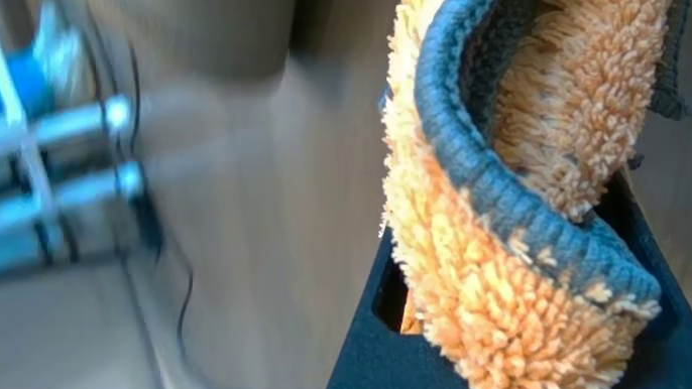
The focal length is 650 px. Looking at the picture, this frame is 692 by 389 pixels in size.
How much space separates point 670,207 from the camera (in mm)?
220

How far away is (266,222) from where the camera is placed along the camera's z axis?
66.6 centimetres

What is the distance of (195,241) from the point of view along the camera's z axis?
3.318ft

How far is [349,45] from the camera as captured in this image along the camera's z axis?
15.28 inches

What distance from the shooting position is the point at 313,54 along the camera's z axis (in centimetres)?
43.9

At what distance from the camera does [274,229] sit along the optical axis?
2.142 feet

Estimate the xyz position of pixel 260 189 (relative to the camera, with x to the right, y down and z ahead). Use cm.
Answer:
(-7.9, -0.5, 65.2)

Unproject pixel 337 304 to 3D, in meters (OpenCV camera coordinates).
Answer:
(-0.005, 0.093, 0.569)

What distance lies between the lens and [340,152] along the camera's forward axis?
0.453 metres

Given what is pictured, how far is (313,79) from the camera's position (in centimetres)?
45.2

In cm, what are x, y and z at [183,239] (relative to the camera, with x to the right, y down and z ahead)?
(-24.9, 6.8, 108.4)

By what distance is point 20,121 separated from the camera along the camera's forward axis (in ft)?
3.690
